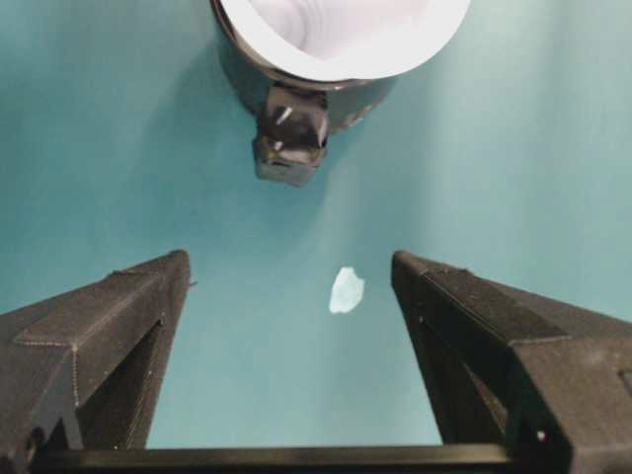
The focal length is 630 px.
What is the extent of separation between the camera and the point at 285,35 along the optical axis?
0.825ft

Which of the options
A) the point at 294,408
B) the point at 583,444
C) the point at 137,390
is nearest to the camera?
the point at 583,444

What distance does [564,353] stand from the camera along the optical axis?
94mm

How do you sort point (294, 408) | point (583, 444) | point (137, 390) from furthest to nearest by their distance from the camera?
1. point (294, 408)
2. point (137, 390)
3. point (583, 444)

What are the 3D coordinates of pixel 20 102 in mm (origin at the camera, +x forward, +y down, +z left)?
(252, -53, 114)

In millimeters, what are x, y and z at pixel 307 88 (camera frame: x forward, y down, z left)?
(193, -44, -1)

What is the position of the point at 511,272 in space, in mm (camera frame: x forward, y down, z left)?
(257, 16, -84)

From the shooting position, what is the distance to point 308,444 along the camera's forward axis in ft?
0.80

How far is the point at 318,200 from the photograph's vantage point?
255 mm

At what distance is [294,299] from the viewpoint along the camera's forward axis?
0.25 m

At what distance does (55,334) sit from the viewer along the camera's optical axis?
99 mm

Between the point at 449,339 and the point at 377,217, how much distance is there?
5.27 inches

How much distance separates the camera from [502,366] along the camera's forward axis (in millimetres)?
102

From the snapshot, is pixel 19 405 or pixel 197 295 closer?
pixel 19 405

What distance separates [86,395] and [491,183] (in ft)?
0.67

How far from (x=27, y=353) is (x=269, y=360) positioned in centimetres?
15.9

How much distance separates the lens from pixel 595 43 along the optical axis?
0.894 feet

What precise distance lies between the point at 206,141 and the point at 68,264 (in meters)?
0.07

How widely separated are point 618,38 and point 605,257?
9.7 centimetres

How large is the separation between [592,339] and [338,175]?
0.551 ft

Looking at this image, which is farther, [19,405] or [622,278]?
[622,278]

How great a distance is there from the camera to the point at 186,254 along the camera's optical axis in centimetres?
16.0

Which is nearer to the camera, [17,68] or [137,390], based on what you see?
[137,390]
